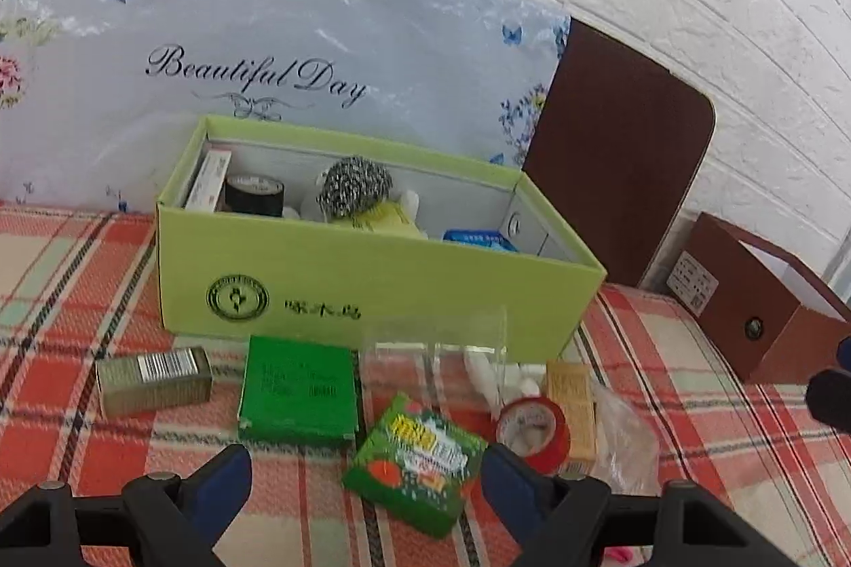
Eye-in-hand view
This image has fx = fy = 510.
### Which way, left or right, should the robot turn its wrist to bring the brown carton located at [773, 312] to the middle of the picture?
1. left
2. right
2. right

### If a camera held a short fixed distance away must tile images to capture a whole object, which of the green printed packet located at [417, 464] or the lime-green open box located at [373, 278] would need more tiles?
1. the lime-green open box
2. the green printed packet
1. the lime-green open box

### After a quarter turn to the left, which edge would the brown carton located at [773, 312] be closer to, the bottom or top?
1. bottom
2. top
2. top

